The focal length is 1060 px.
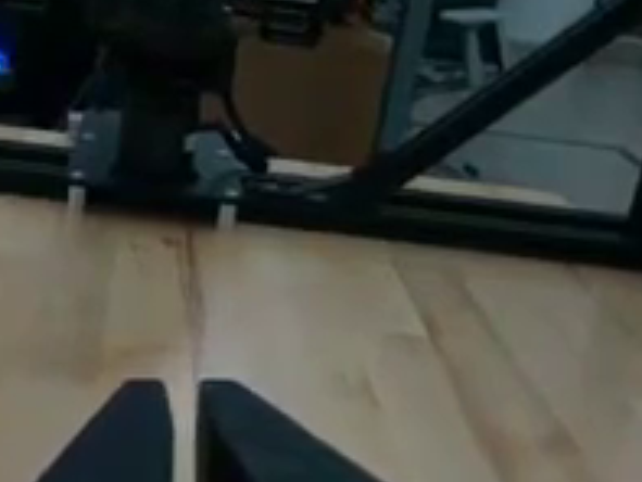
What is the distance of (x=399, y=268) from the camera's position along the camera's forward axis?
756 mm

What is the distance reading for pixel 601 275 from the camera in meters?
0.822

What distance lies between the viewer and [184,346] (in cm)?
56.9

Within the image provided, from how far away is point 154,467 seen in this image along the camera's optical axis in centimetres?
8.3

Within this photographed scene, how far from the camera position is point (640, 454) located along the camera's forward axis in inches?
22.16

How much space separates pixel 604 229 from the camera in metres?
0.863

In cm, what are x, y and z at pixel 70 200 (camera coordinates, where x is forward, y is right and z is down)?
(76.1, -18.5, -3.0)

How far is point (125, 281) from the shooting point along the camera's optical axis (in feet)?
2.090

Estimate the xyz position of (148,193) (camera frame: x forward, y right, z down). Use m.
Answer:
(0.757, -0.126, -0.034)

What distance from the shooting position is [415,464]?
19.82 inches

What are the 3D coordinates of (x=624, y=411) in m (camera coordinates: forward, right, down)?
(0.605, 0.157, 0.092)

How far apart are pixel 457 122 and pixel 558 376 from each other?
23.9 cm

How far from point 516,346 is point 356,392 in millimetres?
139

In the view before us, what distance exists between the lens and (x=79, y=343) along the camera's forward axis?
0.548 m
